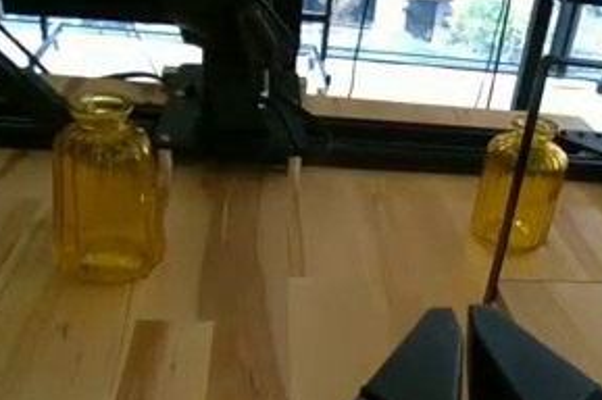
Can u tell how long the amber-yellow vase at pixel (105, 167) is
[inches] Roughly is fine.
I make the amber-yellow vase at pixel (105, 167) about 4 inches.

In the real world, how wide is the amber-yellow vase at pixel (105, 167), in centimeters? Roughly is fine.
6 centimeters or so.

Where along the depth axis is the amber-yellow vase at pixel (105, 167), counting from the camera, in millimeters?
The depth is 391 millimeters.

